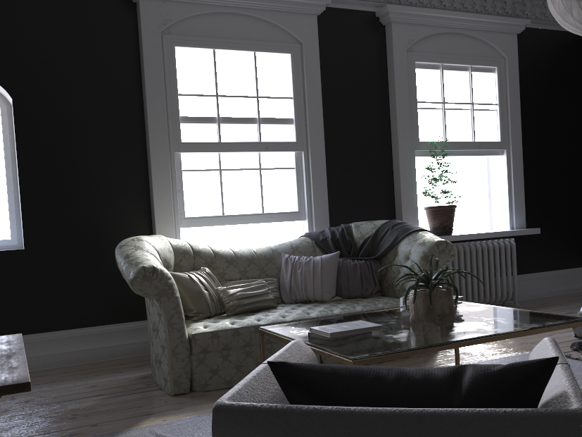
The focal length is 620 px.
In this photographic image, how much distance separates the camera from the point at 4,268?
5434mm

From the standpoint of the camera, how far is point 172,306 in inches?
171

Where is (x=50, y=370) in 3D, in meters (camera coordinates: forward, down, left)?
(5.47, 1.34, 2.12)

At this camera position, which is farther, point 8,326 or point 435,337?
point 8,326

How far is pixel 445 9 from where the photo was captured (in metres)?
7.49

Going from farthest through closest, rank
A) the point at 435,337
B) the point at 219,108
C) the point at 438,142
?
the point at 438,142 > the point at 219,108 > the point at 435,337

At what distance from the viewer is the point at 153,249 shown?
492 centimetres

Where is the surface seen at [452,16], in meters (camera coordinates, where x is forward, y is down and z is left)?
(7.26, -2.31, -1.86)

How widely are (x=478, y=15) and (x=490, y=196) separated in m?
2.24

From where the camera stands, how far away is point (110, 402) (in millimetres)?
4280

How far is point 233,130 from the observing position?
6265mm

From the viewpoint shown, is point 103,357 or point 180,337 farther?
point 103,357

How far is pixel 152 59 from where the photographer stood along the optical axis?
232 inches

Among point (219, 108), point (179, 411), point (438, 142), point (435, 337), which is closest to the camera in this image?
point (435, 337)

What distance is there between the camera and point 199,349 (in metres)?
4.45

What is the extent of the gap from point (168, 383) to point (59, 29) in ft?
11.0

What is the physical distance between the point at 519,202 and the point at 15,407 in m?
6.04

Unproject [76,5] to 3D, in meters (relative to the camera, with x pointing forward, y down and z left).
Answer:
(5.77, -1.92, 1.94)

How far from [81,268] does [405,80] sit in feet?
13.2

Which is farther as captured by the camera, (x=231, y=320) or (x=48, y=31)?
(x=48, y=31)

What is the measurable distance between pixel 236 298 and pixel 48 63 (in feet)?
8.94

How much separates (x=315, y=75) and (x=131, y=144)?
6.72 feet

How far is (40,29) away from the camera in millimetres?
5635
